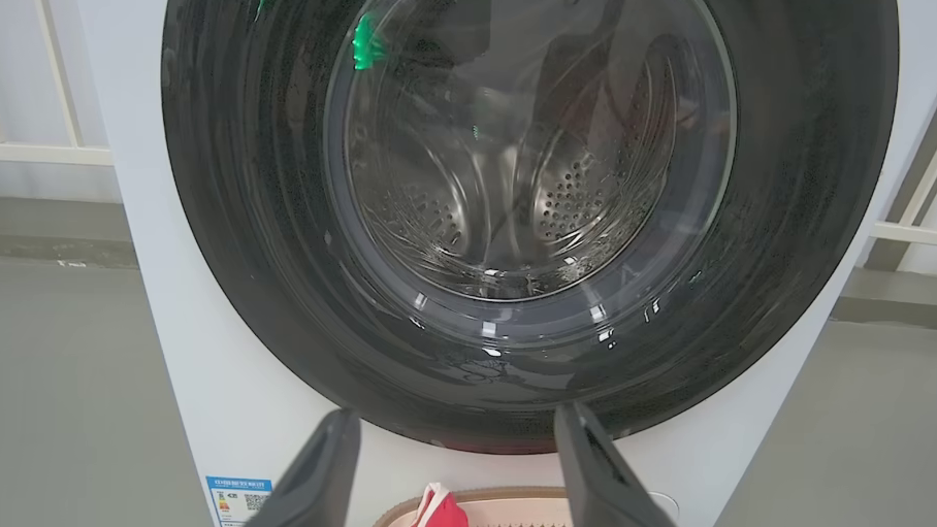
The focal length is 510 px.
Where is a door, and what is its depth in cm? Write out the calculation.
Position in the image: (793, 229)
Opposite edges: (186, 212), (864, 212)
Size in the image = 864 − 186 = 678 px
Real size ≈ 45.2 cm
Depth = focal length × real size ÷ size in the image = 510 × 45.2 ÷ 678 = 34.0 cm
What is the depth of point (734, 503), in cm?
67.1
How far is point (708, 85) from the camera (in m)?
0.326
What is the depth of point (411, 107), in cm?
33.9
